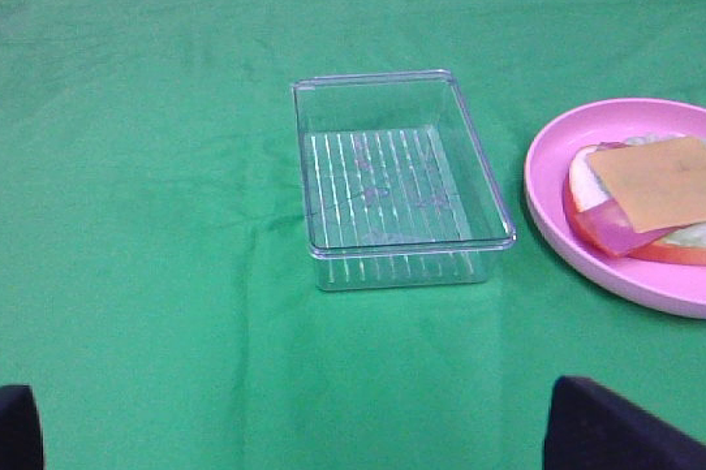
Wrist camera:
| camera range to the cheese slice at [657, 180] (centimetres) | 47.3 |
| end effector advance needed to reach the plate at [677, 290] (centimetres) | 29.5 |
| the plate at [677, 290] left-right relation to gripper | right |
